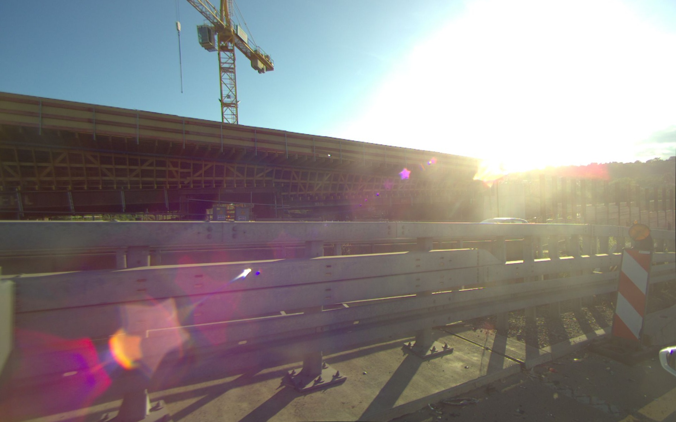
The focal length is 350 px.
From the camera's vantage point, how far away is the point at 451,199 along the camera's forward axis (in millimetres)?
32791

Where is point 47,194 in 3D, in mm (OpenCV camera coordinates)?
(-13958, -878, 16513)

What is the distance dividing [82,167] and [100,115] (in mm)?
5295

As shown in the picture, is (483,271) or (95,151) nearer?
(483,271)

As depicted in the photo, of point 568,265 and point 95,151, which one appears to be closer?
point 568,265

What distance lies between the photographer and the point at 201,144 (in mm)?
17889

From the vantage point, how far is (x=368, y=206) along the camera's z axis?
2512 cm

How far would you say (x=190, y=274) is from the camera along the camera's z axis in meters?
7.06

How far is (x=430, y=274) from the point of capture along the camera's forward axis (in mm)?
3467

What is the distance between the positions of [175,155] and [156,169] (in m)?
3.43

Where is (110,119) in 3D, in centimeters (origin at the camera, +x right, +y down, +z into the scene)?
(-1027, -403, 1543)

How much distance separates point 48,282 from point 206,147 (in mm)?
12810

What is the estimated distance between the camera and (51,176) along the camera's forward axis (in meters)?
16.5

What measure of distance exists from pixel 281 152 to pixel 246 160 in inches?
82.8

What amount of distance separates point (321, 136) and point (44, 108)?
13011 millimetres

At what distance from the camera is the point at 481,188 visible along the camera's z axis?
100.0 ft

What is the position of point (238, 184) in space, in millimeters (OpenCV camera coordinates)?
(-6419, -1769, 21740)

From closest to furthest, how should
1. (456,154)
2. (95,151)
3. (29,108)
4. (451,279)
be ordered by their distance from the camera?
1. (451,279)
2. (29,108)
3. (95,151)
4. (456,154)

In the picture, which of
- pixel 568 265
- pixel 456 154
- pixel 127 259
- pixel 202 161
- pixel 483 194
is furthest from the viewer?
pixel 483 194

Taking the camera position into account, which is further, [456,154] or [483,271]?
[456,154]

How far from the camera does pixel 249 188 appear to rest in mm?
21228

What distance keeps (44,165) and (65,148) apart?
3.07 meters

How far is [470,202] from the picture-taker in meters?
30.6
